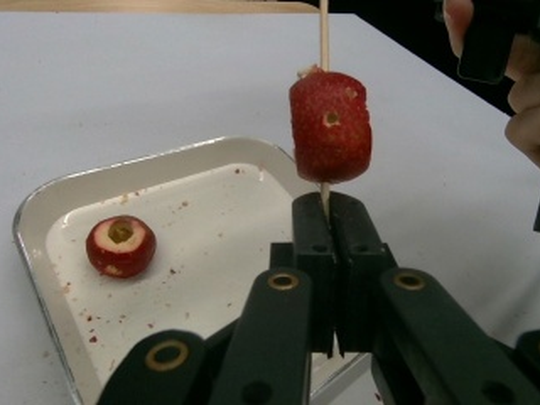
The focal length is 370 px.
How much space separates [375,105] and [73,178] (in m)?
0.28

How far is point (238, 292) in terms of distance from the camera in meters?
0.18

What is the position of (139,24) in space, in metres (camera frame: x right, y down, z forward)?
(-0.129, -0.176, 0.366)

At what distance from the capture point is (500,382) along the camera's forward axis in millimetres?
43

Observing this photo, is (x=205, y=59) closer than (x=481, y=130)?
Yes

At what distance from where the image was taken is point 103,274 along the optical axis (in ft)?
0.55

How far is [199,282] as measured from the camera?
0.589 ft

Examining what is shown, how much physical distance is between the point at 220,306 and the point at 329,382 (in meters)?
0.06

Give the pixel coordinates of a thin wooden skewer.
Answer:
(324, 34)

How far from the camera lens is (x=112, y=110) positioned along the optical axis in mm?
264

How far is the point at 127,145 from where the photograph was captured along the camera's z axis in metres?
0.24

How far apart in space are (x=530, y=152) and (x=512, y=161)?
243mm

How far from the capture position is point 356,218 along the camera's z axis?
3.21 inches

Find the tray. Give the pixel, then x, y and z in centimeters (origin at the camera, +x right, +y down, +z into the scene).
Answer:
[37, 203], at (-11.0, 0.0, 17.8)

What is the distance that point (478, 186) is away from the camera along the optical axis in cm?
29.6

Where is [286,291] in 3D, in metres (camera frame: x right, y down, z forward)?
(0.003, 0.016, 0.068)

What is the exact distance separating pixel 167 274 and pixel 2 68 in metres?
0.21

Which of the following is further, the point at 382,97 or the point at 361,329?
the point at 382,97

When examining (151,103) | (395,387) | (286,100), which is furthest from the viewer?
(286,100)
